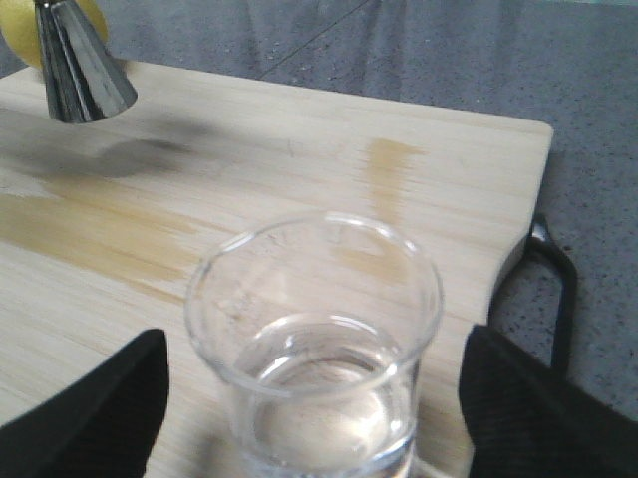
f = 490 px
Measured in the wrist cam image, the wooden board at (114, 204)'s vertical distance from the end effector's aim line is 3 mm up.
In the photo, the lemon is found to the left of the gripper.
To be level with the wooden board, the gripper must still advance 115 mm.
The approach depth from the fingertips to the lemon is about 244 mm.
